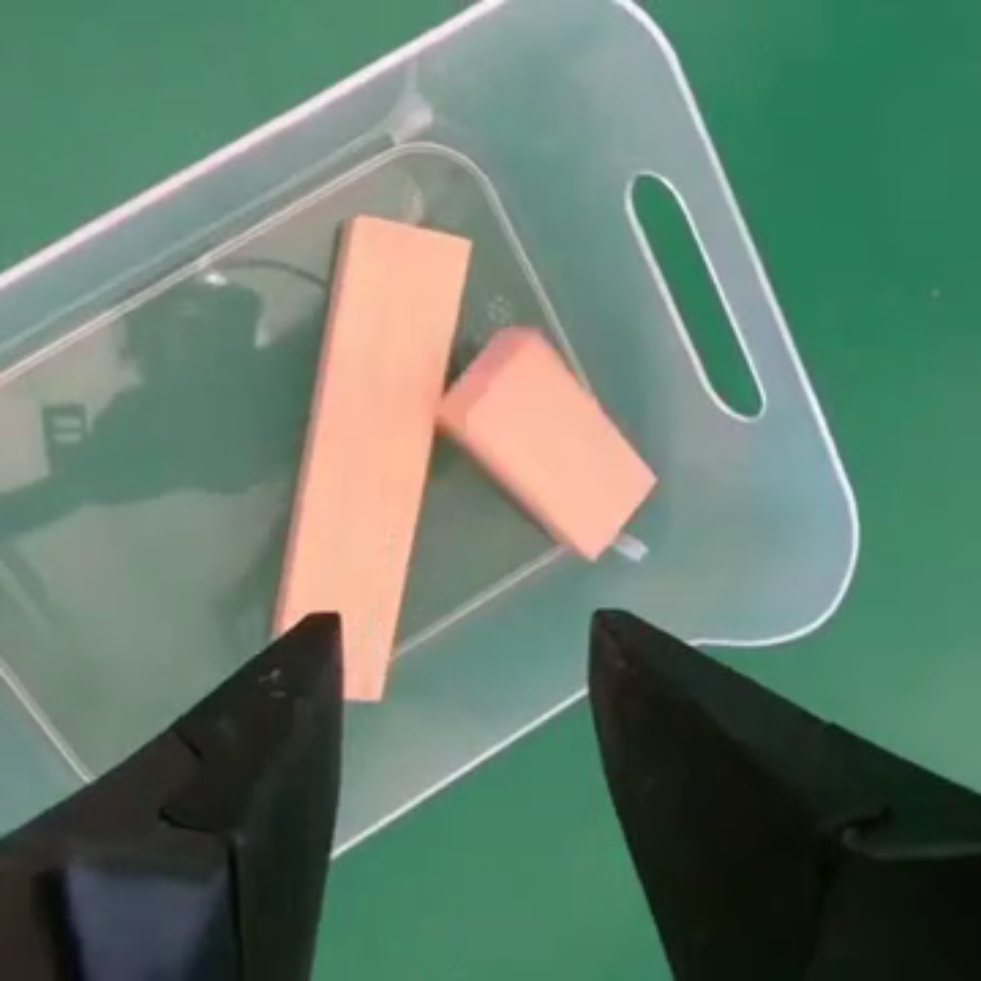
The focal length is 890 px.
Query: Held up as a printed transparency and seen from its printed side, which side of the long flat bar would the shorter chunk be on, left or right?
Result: right
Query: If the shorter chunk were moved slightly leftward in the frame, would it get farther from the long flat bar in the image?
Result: no
